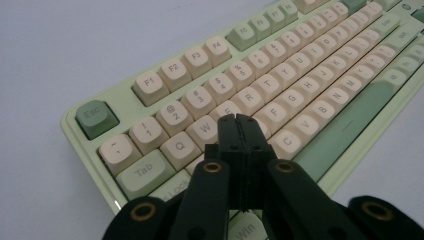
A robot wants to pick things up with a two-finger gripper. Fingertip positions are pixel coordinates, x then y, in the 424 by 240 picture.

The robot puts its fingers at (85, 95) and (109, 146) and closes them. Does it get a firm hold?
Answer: No

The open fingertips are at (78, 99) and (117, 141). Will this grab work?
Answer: No

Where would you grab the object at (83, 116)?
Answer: [[64, 139], [126, 101]]

